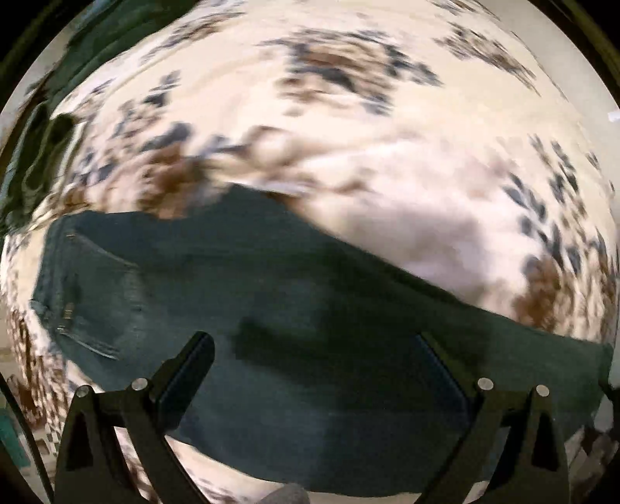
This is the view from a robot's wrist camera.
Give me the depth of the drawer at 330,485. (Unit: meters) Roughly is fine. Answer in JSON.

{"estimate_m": null}

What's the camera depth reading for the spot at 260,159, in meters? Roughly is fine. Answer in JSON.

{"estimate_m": 0.21}

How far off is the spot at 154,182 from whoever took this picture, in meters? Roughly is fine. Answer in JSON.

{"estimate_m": 0.22}

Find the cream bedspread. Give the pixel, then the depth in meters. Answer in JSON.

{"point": [348, 127], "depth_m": 0.21}

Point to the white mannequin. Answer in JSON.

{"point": null}

